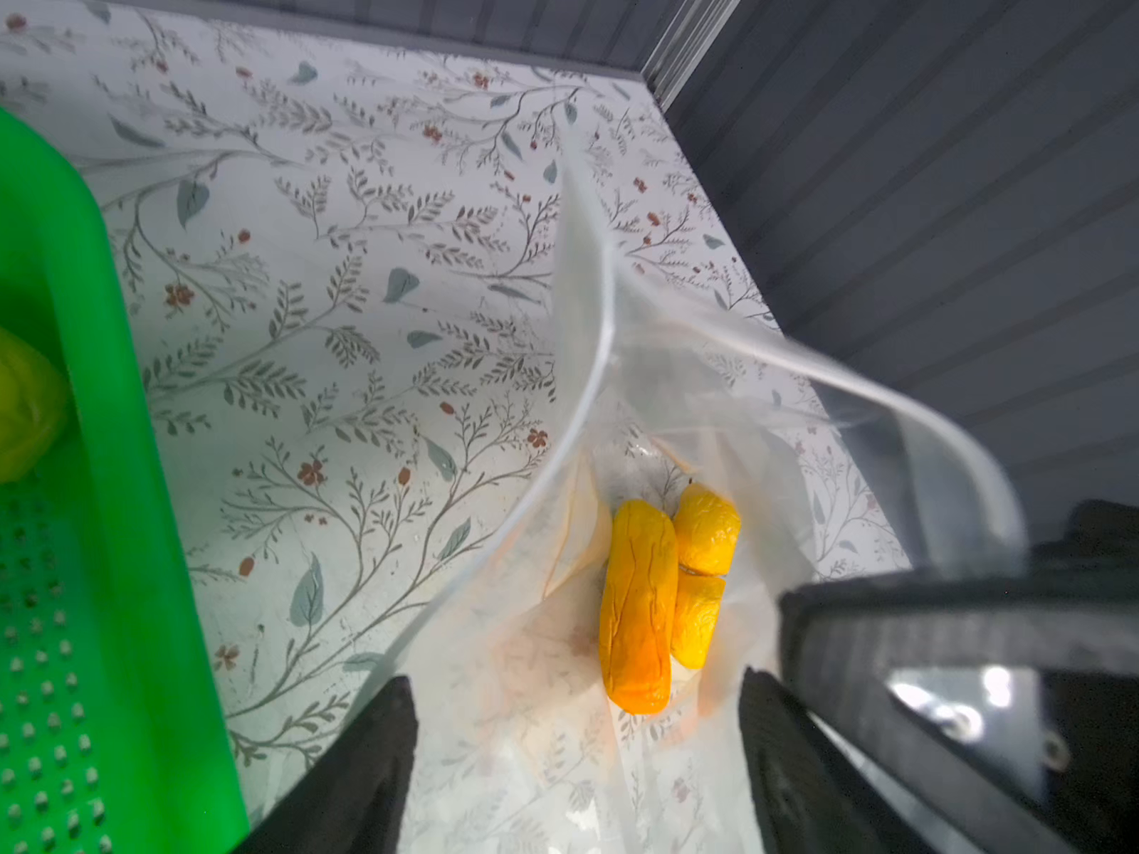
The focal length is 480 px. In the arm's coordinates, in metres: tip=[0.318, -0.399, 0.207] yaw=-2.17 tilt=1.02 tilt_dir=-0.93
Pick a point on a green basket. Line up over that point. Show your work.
Green basket: pixel (63, 739)
Going straight down, the gripper lands at: (397, 694)
Offset right in the picture ~ -0.121 m
Offset up in the picture ~ -0.014 m
Picture right, in the arm's axes = (cos(yaw), sin(yaw)) = (cos(-2.17), sin(-2.17)) = (-0.564, -0.826)
Picture up, in the arm's axes = (-sin(yaw), cos(yaw)) = (0.826, -0.564)
Move = offset right * picture right + offset up * picture up = -0.121 * (-0.564, -0.826) + (-0.014) * (0.826, -0.564) = (0.057, 0.108) m
New position = tip + move = (0.318, -0.399) + (0.057, 0.108) = (0.375, -0.291) m
Length of the move = sqrt(0.057**2 + 0.108**2) = 0.122 m
Lined up to begin with (within 0.02 m)? 0.122 >= 0.02, so no
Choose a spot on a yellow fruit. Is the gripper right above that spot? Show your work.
Yellow fruit: pixel (708, 520)
Going straight down, the gripper lands at: (397, 694)
Offset right in the picture ~ 0.176 m
Offset up in the picture ~ 0.095 m
Picture right, in the arm's axes = (cos(yaw), sin(yaw)) = (cos(-2.17), sin(-2.17)) = (-0.564, -0.826)
Picture up, in the arm's axes = (-sin(yaw), cos(yaw)) = (0.826, -0.564)
Move = offset right * picture right + offset up * picture up = 0.176 * (-0.564, -0.826) + 0.095 * (0.826, -0.564) = (-0.021, -0.199) m
New position = tip + move = (0.318, -0.399) + (-0.021, -0.199) = (0.297, -0.598) m
Length of the move = sqrt((-0.021)**2 + (-0.199)**2) = 0.200 m
Lined up (within 0.02 m)? 0.200 >= 0.02, so no
